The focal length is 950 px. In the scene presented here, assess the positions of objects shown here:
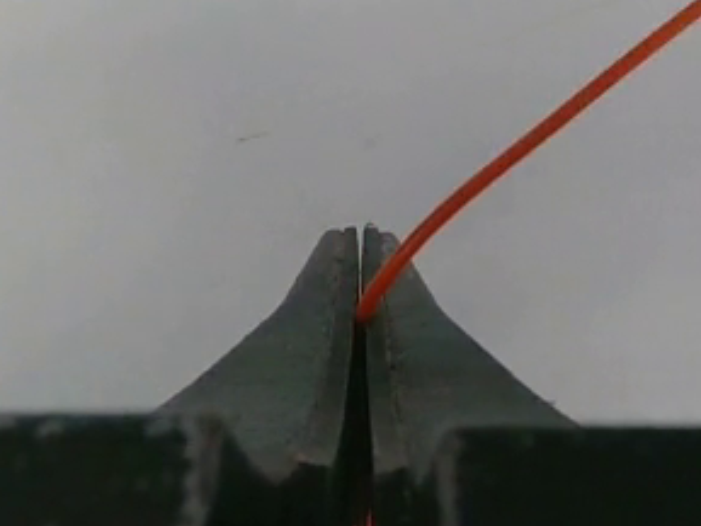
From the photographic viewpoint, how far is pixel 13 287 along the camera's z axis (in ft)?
1.065

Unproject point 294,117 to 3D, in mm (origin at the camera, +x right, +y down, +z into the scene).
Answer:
(-21, -54, 349)

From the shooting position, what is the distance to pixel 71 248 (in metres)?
0.329

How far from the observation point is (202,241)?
0.339 m

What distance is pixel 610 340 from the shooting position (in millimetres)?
371

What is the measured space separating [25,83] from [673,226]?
25.4 centimetres

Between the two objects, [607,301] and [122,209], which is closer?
[122,209]

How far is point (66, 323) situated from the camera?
327mm

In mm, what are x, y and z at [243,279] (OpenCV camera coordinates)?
(-38, 5, 341)

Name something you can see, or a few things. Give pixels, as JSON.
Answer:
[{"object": "thin red-orange cable", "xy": [597, 90]}]

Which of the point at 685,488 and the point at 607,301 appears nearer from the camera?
the point at 685,488

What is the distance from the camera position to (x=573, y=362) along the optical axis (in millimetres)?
367

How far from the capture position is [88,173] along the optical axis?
1.088 ft

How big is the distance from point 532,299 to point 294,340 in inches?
10.85

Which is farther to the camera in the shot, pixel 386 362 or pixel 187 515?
pixel 386 362

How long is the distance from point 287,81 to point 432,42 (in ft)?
0.197

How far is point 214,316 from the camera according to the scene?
13.33 inches

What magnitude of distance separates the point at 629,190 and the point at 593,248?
0.095 ft
